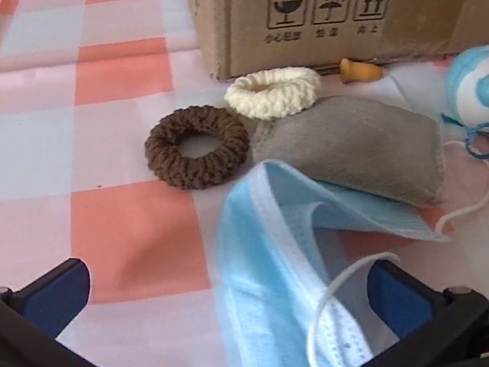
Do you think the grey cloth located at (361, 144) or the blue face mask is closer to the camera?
the blue face mask
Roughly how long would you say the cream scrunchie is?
0.048 m
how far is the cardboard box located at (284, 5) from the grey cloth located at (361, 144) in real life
0.077 m
